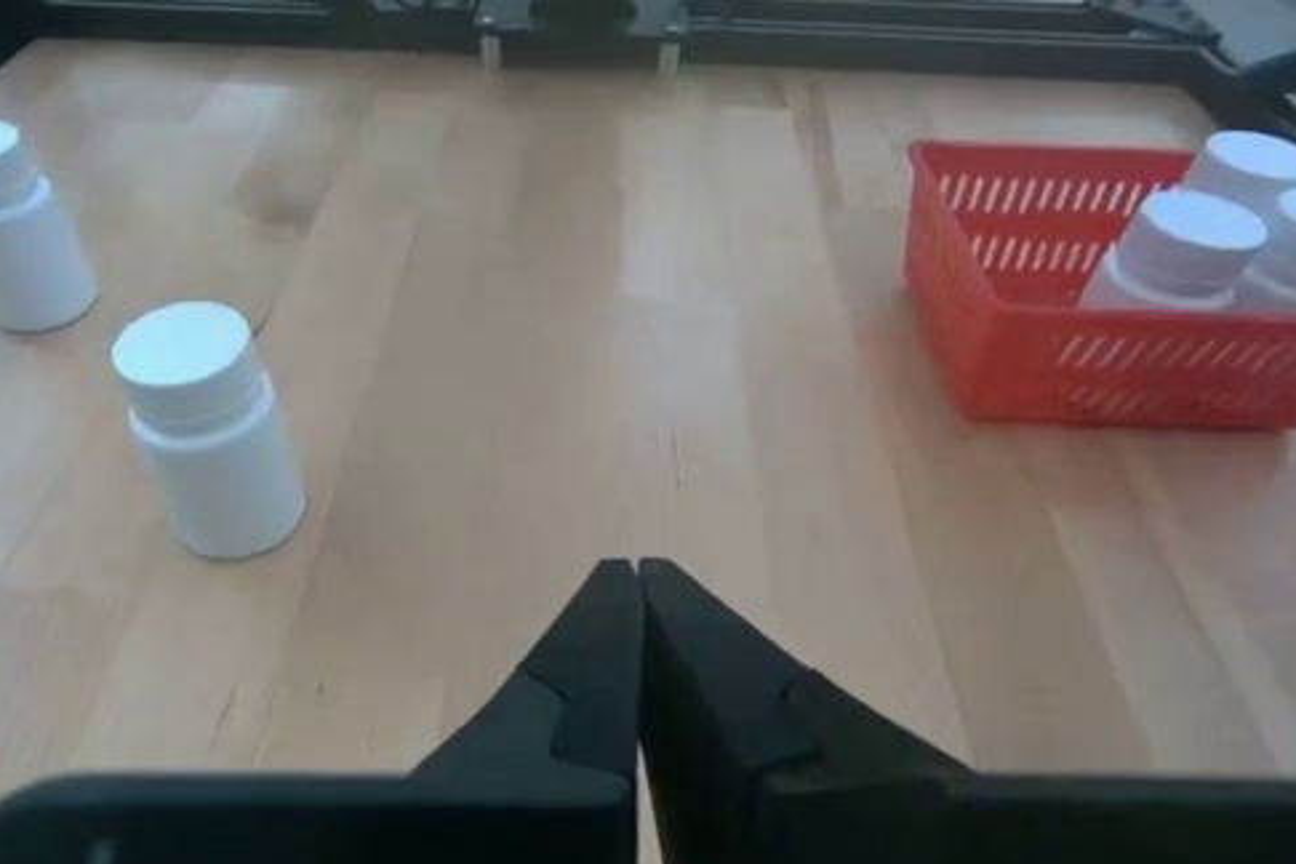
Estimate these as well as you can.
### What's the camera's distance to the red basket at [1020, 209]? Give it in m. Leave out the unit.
0.358

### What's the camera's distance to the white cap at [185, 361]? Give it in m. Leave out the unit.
0.228

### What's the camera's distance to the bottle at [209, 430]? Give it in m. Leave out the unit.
0.235

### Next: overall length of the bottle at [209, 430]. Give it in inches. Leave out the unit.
3.0

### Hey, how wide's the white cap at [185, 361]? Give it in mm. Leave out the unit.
32

